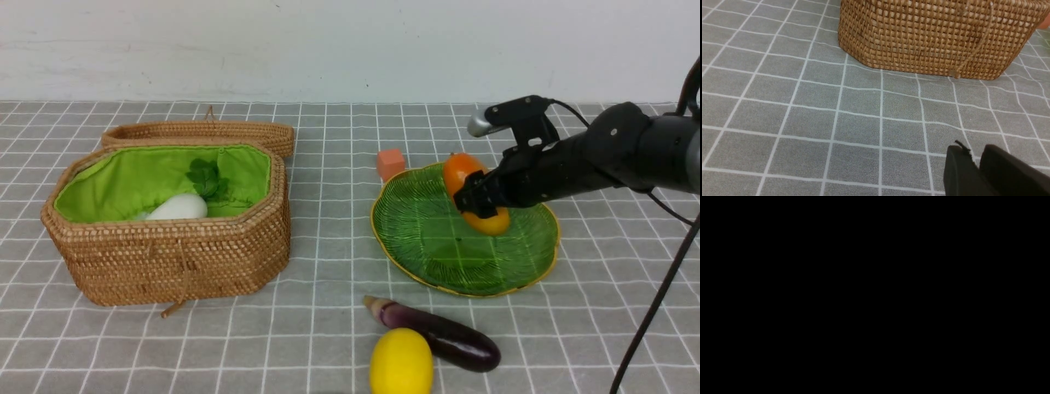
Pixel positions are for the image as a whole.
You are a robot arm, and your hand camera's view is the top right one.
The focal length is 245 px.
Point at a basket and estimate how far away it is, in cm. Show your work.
Position in the image: (933, 35)
Endpoints: (838, 40), (1028, 40)
Apparent size = 1028 - 838 = 190 px
Physical size ≈ 25.1 cm
Distance = focal length × physical size / apparent size = 245 × 25.1 / 190 = 32.4 cm
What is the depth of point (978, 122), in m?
0.30
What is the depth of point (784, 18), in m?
0.38
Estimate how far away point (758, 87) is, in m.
0.27
